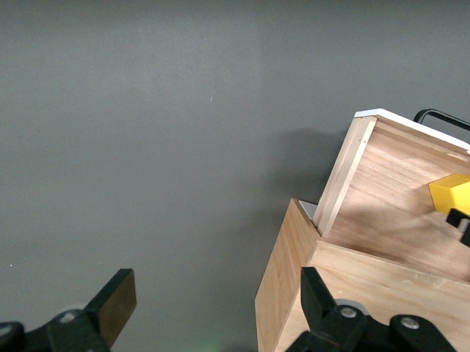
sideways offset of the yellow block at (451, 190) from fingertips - 32.5 centimetres right
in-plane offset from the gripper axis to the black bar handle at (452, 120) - 32.8 centimetres right, 12.6 centimetres up
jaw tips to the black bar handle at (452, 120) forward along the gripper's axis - 26.5 centimetres
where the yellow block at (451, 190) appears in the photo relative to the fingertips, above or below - above
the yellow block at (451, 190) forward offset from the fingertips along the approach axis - 25.4 centimetres
